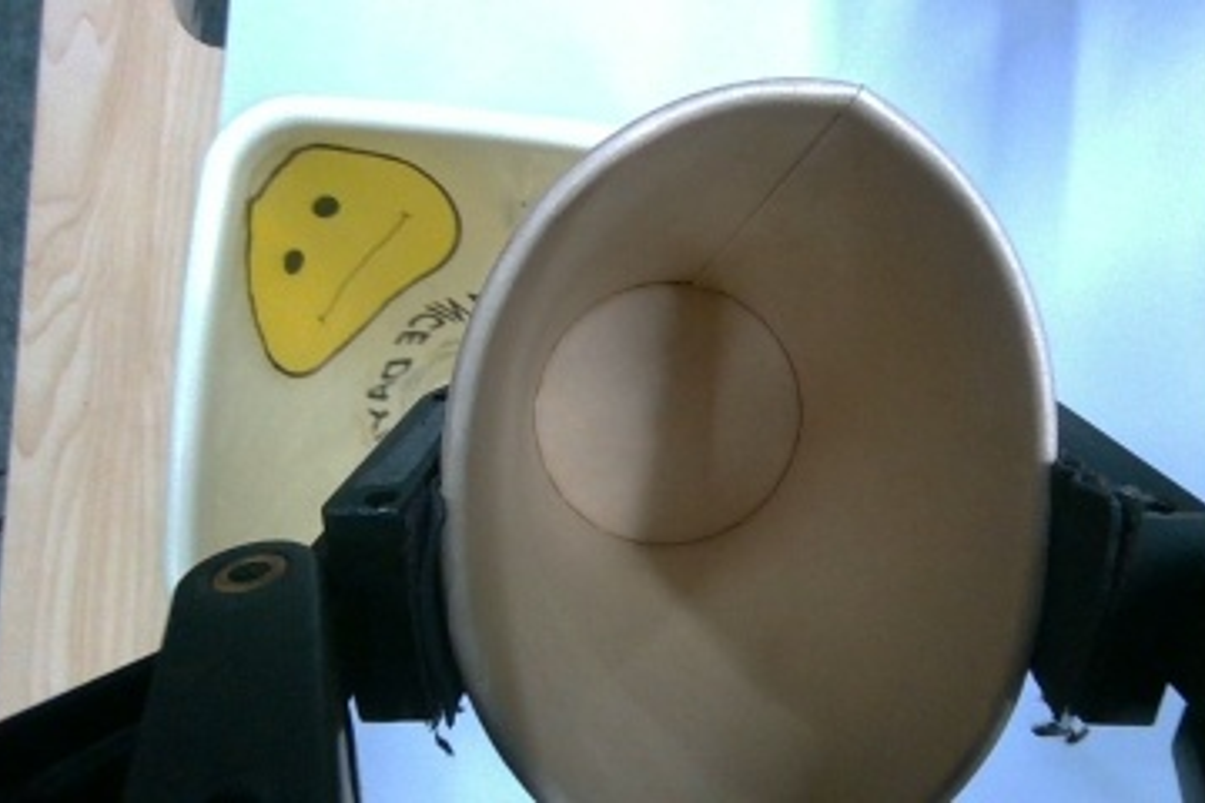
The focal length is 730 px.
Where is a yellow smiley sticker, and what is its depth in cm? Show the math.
Position in the image: (353, 222)
Edge pixels: (252, 305), (417, 168)
Apparent size = √((417 − 252)² + (305 − 168)²) = 214 px
Physical size ≈ 6.7 cm
Depth = focal length × physical size ÷ apparent size = 730 × 6.7 ÷ 214 = 22.9 cm
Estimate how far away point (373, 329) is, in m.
0.273
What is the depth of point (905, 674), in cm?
8.5
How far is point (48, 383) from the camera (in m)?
0.354
